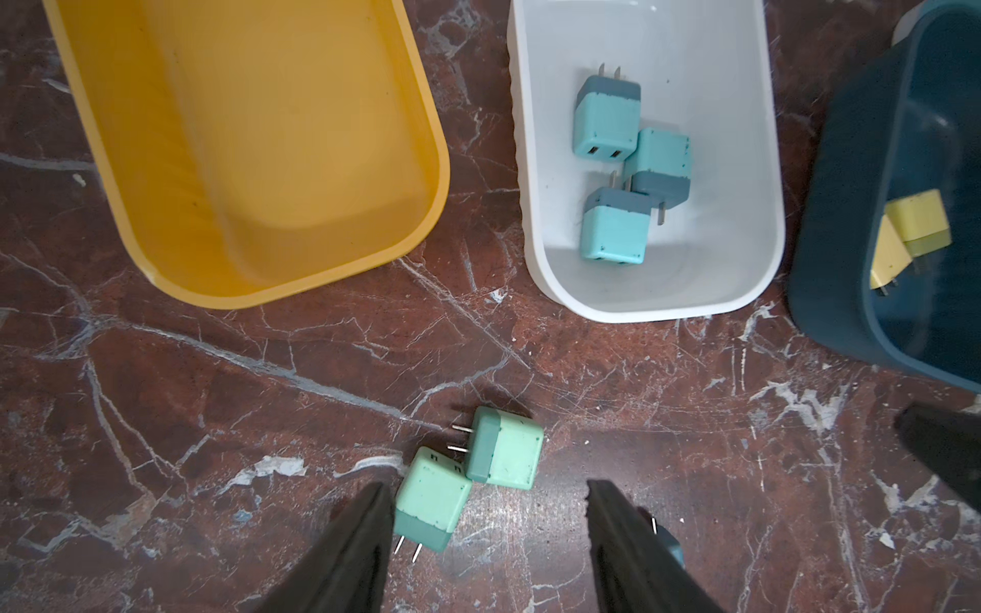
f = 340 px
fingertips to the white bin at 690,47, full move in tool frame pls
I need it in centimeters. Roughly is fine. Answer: 16 right / 13 up / 26 forward
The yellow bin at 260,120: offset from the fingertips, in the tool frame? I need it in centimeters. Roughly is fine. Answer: 15 left / 9 up / 20 forward
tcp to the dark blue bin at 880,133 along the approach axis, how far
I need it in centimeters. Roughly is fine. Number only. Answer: 20
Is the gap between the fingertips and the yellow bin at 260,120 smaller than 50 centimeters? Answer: yes
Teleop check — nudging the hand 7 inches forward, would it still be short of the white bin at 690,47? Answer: yes
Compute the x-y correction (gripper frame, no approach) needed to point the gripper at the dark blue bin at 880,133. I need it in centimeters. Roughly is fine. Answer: 27 right / 8 up
